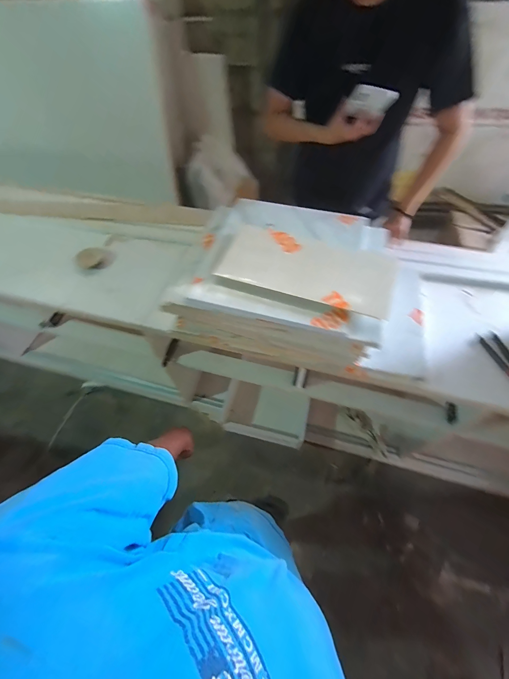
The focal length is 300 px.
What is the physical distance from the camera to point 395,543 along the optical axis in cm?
125.4

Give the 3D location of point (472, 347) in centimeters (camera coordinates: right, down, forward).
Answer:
(64.2, 2.3, 89.1)

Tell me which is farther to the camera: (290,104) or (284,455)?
(284,455)

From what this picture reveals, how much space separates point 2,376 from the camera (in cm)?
183.7

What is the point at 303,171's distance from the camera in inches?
43.37

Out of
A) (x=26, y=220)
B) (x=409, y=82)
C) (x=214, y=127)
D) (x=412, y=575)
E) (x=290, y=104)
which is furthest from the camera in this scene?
(x=214, y=127)

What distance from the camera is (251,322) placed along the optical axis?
2.324 feet

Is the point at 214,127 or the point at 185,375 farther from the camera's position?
the point at 214,127

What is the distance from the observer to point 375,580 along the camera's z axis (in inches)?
47.27

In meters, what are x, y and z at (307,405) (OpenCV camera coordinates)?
(0.225, 0.280, 1.282)

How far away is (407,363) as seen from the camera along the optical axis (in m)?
0.793

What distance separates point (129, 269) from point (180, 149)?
145.4 centimetres

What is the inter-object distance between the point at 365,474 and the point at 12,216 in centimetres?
218.8

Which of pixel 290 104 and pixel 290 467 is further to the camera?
pixel 290 467

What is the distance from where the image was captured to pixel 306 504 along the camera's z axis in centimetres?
138.0

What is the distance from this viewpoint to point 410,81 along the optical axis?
2.887ft

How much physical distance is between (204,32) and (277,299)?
6.439 feet

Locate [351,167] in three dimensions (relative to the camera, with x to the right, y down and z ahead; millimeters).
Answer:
(337, -599, 1051)

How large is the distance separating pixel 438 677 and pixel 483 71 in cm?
280.5

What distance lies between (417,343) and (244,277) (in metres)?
0.506

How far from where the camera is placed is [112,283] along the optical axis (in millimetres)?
1127

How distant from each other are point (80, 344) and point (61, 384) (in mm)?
243

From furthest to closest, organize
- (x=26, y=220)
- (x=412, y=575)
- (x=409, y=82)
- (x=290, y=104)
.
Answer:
1. (x=26, y=220)
2. (x=412, y=575)
3. (x=290, y=104)
4. (x=409, y=82)
